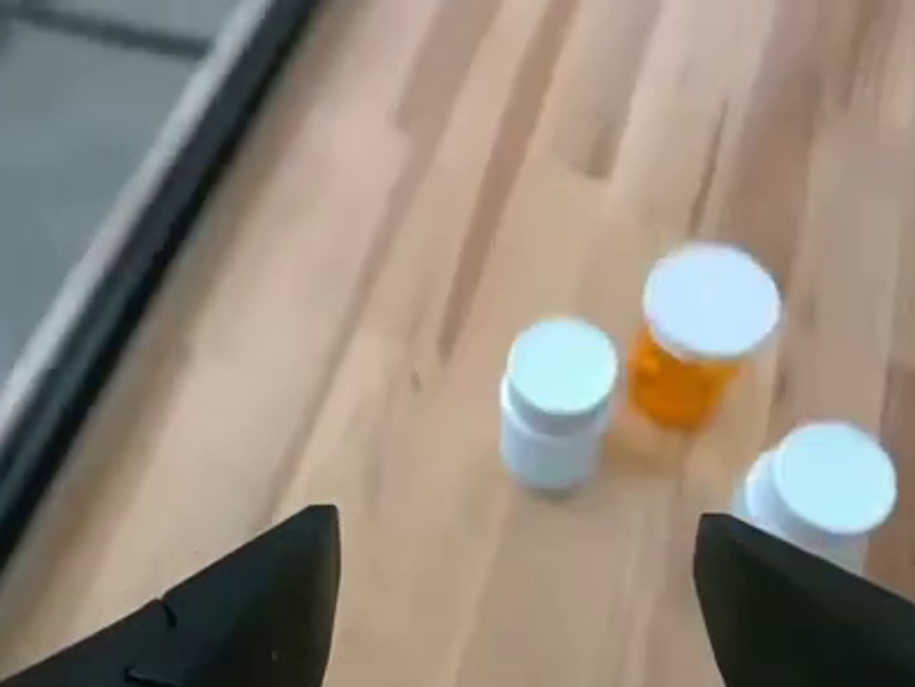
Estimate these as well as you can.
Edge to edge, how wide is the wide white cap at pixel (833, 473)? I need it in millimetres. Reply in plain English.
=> The width across the wide white cap at pixel (833, 473) works out to 36 mm.
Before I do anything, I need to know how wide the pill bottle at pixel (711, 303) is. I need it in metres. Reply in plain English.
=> Measured across, the pill bottle at pixel (711, 303) comes to 0.040 m.
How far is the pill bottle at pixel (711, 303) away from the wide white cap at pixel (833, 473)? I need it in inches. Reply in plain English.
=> The vector from the pill bottle at pixel (711, 303) to the wide white cap at pixel (833, 473) has a length of 2.7 in.
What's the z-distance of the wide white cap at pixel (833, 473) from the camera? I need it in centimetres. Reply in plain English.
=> The wide white cap at pixel (833, 473) appears at a camera distance of 22.2 cm.
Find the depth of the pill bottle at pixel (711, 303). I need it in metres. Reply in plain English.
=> From the viewpoint of this photo, the pill bottle at pixel (711, 303) is 0.253 m away.
